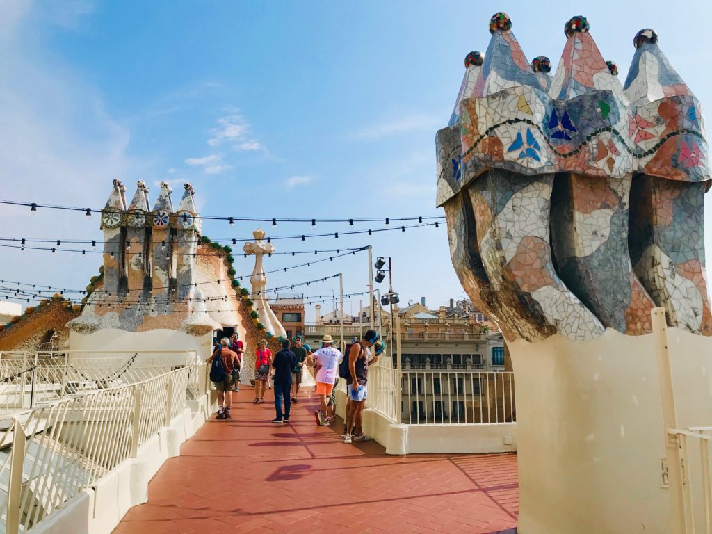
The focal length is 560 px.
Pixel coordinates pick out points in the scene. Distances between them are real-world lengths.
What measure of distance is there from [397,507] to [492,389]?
19.4 metres

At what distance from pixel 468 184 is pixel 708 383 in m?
2.31

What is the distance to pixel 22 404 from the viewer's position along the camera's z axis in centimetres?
897

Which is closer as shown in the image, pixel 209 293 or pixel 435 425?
pixel 435 425

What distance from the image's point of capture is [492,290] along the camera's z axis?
455 centimetres

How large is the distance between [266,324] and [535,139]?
69.3ft

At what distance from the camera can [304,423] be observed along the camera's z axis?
33.8 feet

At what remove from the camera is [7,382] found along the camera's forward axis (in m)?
10.6

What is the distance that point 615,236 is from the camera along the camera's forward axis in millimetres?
4273

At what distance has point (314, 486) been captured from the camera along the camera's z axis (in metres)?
5.99

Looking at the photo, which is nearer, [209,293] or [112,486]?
[112,486]

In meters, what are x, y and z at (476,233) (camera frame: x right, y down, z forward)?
(1.02, -0.28, 4.71)

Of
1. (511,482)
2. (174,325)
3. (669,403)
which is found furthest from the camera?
(174,325)

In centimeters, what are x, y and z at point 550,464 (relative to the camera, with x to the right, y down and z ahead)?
(145, 147, 416)

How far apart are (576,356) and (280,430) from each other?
254 inches

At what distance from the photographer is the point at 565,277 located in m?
4.36

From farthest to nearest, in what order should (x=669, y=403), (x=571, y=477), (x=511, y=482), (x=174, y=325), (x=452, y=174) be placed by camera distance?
(x=174, y=325)
(x=511, y=482)
(x=452, y=174)
(x=571, y=477)
(x=669, y=403)

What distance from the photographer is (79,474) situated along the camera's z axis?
429 centimetres

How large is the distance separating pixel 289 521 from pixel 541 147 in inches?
148

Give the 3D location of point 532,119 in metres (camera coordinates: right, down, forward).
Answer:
(1.32, -1.10, 4.20)

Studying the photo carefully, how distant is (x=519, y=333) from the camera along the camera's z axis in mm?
4578

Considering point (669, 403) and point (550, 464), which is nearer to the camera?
point (669, 403)

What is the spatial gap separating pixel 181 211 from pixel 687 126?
19300 mm
